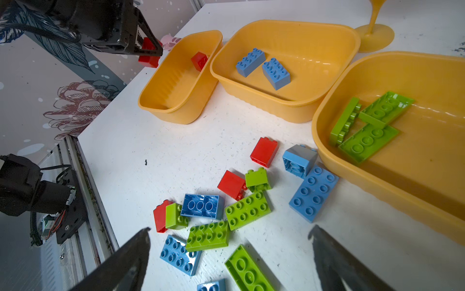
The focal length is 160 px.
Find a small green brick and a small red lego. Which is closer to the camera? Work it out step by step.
Small green brick: pixel (209, 237), depth ≈ 23.0 cm
Small red lego: pixel (265, 149), depth ≈ 26.5 cm
Depths: 23.0 < 26.5
Closer to the camera: small green brick
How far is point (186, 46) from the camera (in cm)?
47.0
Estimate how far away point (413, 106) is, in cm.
22.5
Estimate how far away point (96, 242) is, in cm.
32.5
